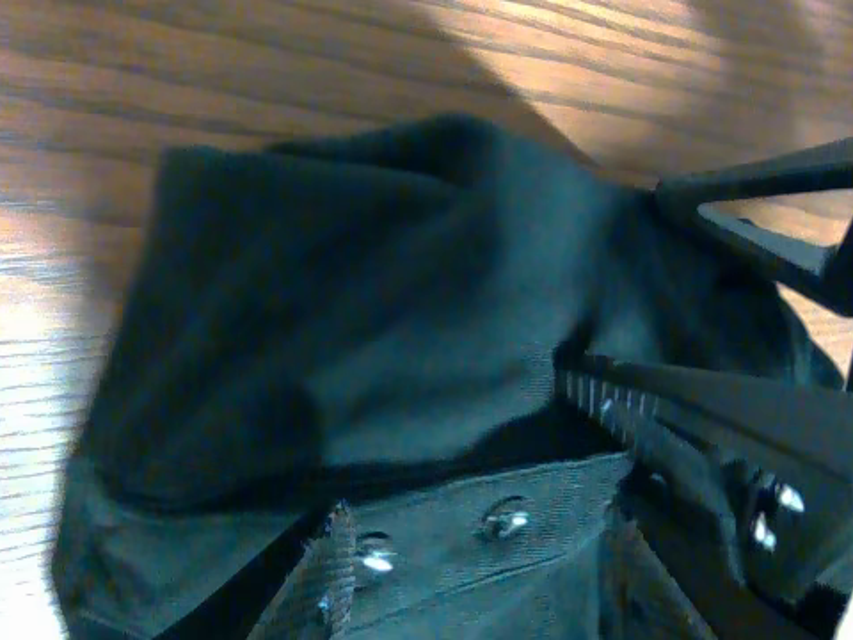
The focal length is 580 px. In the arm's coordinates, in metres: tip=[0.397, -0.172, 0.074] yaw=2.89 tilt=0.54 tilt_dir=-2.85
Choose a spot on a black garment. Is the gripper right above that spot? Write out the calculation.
Black garment: at (379, 267)
Going straight down, the gripper lands at: (350, 404)
Offset right in the picture ≈ 0.011 m
Offset up in the picture ≈ 0.036 m
Picture right, in the arm's axes = (cos(yaw), sin(yaw)) = (cos(2.89), sin(2.89)) = (-0.969, 0.249)
Picture up, in the arm's axes = (-sin(yaw), cos(yaw)) = (-0.249, -0.969)
Move = offset right × picture right + offset up × picture up = 0.011 × (-0.969, 0.249) + 0.036 × (-0.249, -0.969) = (-0.020, -0.032) m
Target = tip + move = (0.397, -0.172) + (-0.020, -0.032) = (0.377, -0.204) m
Distance to move = √((-0.020)² + (-0.032)²) = 0.038 m
Lined up (within 0.02 m)? 0.038 ≥ 0.02, so no
